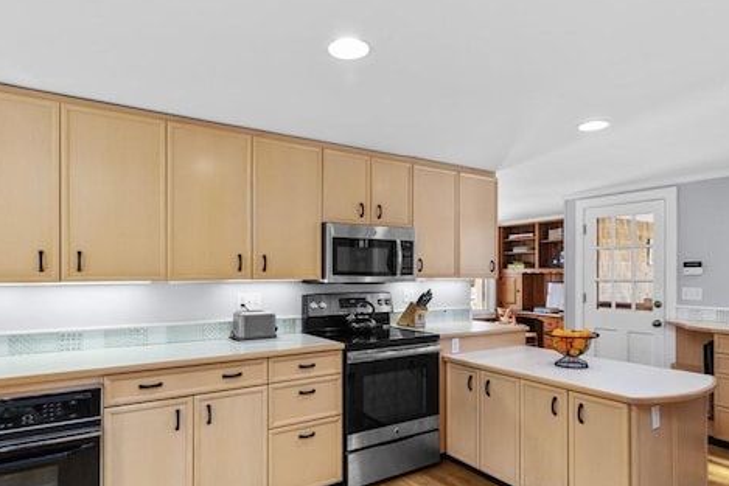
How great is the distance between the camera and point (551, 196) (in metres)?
5.55

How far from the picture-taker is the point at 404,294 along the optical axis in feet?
13.1

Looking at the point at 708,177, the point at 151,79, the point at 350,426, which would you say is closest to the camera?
the point at 151,79

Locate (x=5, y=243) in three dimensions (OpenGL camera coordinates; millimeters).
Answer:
(-1715, -5, -2306)

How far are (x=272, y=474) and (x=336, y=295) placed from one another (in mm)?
1320

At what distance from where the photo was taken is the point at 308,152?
3.26 meters

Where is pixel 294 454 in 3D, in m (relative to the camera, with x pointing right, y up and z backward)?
(-0.40, -1.23, -2.72)

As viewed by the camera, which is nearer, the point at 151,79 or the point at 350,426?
the point at 151,79

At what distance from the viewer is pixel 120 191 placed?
102 inches

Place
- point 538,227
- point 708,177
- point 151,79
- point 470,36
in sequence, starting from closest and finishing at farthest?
point 470,36
point 151,79
point 708,177
point 538,227

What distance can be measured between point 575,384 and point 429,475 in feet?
4.17

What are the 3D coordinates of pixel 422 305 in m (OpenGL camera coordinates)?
(0.45, -0.49, -3.72)

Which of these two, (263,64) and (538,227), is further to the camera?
(538,227)

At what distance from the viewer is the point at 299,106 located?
2.64 metres

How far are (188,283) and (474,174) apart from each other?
8.11ft

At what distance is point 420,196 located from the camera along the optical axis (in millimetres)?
3811

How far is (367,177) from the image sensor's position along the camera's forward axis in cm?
353

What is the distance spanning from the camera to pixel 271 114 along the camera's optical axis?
9.06 feet

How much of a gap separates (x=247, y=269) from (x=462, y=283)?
2152 mm

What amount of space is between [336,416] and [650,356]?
130 inches

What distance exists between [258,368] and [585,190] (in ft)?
13.1

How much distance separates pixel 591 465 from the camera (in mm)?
2375

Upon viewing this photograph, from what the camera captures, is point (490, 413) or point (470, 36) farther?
point (490, 413)
